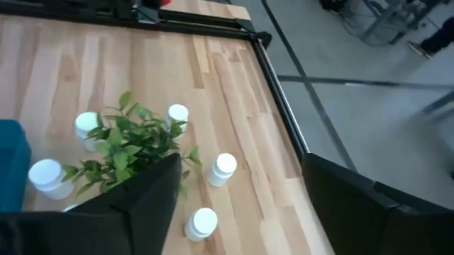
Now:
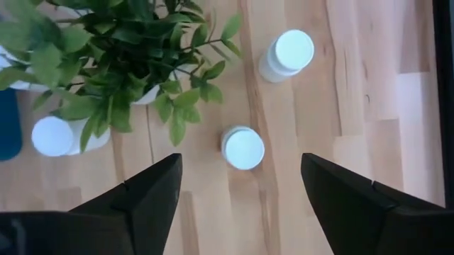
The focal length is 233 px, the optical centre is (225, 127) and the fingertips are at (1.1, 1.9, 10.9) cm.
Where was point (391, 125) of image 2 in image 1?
[291, 210]
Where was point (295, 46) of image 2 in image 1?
[227, 160]
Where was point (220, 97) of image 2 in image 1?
[186, 194]
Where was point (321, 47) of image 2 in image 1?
[241, 165]
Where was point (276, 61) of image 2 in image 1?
[218, 170]
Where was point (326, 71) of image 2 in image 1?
[246, 179]
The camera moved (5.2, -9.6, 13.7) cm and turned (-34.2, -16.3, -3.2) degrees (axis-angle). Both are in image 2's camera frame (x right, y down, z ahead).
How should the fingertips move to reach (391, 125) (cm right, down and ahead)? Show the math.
Same point in image 1: (291, 210)
Lens distortion: small
Corrected for the turn = (291, 210) rotated by (34.2, 16.3, 3.2) degrees = (368, 73)
Shift in y = 73 - 125 = -52 px
Pixels from centre = 73 - 127 = -54 px
Depth = (focal length * move down - pixels from centre * move ahead) / shift = (233 * (-9.6) - (-54) * 13.7) / (-52) = (-2236.8 - (-739.8)) / (-52) = -1497 / (-52) = 28.8 cm
Right of the camera ≈ 20.9 cm
Down from the camera ≈ -0.2 cm
From the fingertips = (right, down, depth) - fingertips = (20.9, -0.2, 28.8) - (1.1, 1.9, 10.9) = (19.8, -2.1, 17.9) cm
Between the fingers? no
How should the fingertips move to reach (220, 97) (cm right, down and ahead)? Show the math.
Same point in image 1: (186, 194)
Lens distortion: small
Corrected for the turn = (186, 194) rotated by (34.2, 16.3, 3.2) degrees = (255, 49)
Shift in y = 49 - 97 = -48 px
Pixels from centre = 49 - 127 = -78 px
Depth = (focal length * move down - pixels from centre * move ahead) / shift = (233 * (-9.6) - (-78) * 13.7) / (-48) = (-2236.8 - (-1068.6)) / (-48) = -1168.2 / (-48) = 24.3 cm
Right of the camera = (x - centre x) * depth / focal length = (220 - 225) * 24.3 / 233 = -0.5 cm
Down from the camera = (y - centre y) * depth / focal length = (97 - 127) * 24.3 / 233 = -3.1 cm
From the fingertips = (right, down, depth) - fingertips = (-0.5, -3.1, 24.3) - (1.1, 1.9, 10.9) = (-1.6, -5.0, 13.4) cm
Between the fingers? no
